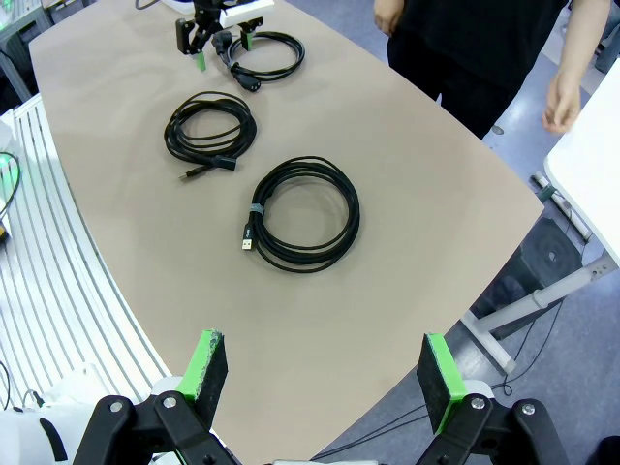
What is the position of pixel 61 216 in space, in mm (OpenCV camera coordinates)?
(-520, -49, 597)

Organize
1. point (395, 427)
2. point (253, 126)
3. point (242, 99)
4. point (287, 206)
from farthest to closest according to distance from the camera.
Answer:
point (395, 427)
point (242, 99)
point (253, 126)
point (287, 206)

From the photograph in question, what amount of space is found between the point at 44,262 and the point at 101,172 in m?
0.264

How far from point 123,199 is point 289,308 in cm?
28.9

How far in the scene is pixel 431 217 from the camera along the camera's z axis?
480 mm

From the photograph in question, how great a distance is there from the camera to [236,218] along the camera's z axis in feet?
1.504

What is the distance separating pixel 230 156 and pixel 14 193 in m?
0.602

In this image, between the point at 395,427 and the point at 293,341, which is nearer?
the point at 293,341

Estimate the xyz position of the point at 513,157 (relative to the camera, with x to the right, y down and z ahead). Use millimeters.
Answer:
(1148, -469, 1728)

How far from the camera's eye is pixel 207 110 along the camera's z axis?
1.762 ft

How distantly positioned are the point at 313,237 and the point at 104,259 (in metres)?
0.289

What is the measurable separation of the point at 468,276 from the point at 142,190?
0.477 meters

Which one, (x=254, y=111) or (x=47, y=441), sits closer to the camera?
(x=47, y=441)

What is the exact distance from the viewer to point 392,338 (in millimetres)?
406

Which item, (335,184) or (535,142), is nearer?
(335,184)

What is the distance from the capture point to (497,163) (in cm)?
53.7

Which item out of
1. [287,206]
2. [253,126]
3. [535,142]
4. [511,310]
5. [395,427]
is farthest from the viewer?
[535,142]

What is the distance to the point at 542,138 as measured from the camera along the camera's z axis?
1.841 metres

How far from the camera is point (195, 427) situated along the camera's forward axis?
80mm

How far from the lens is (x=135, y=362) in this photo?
50.0cm

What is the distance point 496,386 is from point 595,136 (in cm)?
105.0

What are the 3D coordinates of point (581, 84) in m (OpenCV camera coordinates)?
(2.468, -1.420, 2.282)

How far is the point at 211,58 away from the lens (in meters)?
0.596
